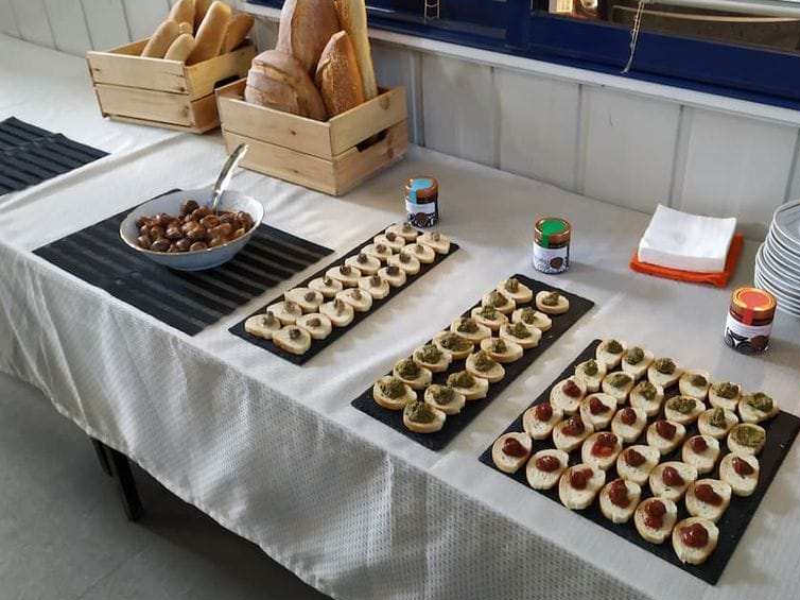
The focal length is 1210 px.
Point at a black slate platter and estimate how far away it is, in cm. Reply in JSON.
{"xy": [730, 518], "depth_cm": 151.3}
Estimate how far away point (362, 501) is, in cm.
167.3
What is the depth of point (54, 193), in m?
2.166
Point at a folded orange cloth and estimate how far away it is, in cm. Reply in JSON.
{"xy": [695, 276], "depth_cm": 189.7}
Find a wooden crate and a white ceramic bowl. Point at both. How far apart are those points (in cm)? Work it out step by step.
Wooden crate: pixel (317, 140), depth ≈ 210.5 cm
White ceramic bowl: pixel (174, 210), depth ≈ 203.9 cm
Offset in the image plane ≈ 26.3 cm
Depth offset = 210.5 - 203.9 = 6.6 cm
Total distance = √(offset in the image plane² + depth offset²) = √(26.3² + 6.6²) = 27.1 cm
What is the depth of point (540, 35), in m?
2.127
